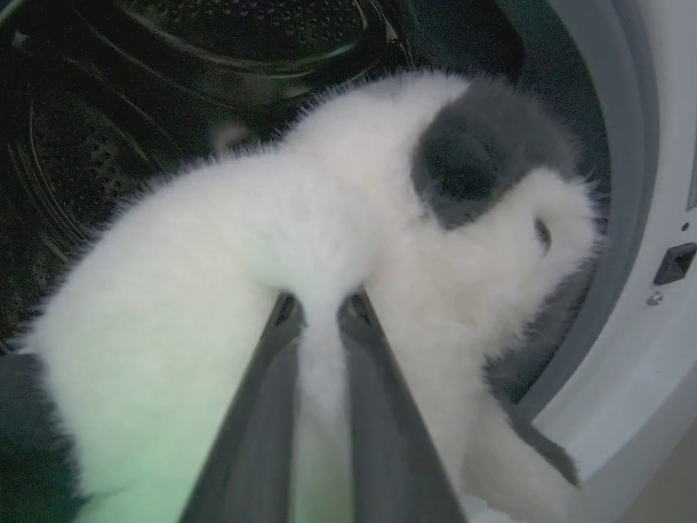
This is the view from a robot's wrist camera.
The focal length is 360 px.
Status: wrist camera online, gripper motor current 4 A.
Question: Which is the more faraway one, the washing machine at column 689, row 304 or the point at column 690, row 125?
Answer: The washing machine at column 689, row 304

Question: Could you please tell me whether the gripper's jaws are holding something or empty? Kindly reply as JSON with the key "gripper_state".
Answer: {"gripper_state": "holding something"}

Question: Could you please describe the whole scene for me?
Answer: A soft, furry toy animal, mostly white with dark patches, lies at the round opening of a front-loading machine. Two dark gripper fingers reach in from the bottom and pinch its fur. Behind it is a dark drum with small perforations, and a pale machine front curves along the right side.

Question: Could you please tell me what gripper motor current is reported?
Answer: The reported gripper motor current is 4 A.

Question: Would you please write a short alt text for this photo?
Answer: A gripper pinches a fluffy white and dark grey plush toy at the opening of a washing machine drum.

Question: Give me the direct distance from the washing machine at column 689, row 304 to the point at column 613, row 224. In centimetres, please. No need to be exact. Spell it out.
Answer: Ten centimetres

